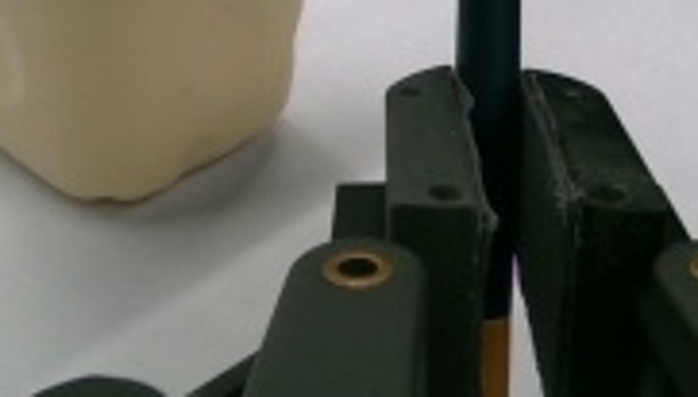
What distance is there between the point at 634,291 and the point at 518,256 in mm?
19

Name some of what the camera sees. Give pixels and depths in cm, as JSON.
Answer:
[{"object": "brush", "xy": [487, 59], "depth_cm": 9.1}]

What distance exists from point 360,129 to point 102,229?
0.300 feet

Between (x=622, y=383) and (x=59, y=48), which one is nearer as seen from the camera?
(x=622, y=383)

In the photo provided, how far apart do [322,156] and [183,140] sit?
0.052m

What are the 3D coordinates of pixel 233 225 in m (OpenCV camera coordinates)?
(-0.032, 0.007, 0.240)

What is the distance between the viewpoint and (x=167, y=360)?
20.4 centimetres

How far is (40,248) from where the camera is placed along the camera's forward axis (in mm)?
225

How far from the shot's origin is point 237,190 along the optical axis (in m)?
0.251

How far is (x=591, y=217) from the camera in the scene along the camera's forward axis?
7.3cm

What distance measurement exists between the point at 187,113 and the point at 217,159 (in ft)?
0.122

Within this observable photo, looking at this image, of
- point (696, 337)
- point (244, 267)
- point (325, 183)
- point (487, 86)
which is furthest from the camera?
point (325, 183)

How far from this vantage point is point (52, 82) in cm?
20.6

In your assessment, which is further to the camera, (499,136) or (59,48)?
(59,48)

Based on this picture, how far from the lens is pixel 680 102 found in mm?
319

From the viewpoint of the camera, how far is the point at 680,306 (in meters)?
0.066

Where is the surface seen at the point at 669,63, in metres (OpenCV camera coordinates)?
(0.135, -0.057, 0.340)

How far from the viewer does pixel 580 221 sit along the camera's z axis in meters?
0.074
